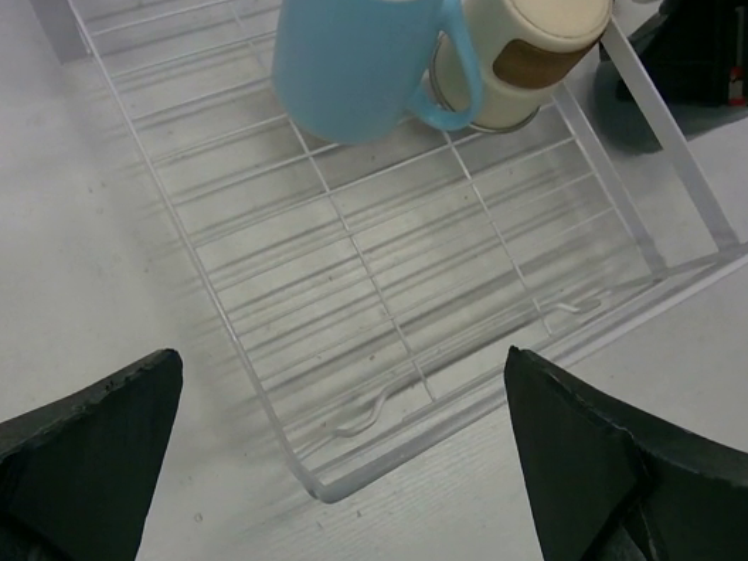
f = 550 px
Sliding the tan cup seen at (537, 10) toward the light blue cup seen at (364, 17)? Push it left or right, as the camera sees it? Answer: left
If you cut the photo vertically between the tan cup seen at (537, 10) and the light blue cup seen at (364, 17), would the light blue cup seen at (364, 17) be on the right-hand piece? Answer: no
